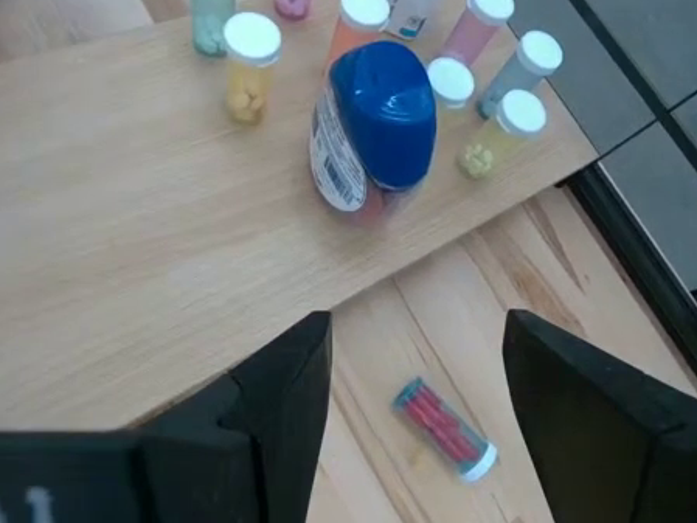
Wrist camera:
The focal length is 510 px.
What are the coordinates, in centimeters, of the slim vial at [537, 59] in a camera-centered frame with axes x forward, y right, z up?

[28.8, 9.4, 10.6]

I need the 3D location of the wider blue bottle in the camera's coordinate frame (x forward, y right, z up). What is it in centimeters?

[20.9, 0.1, 5.5]

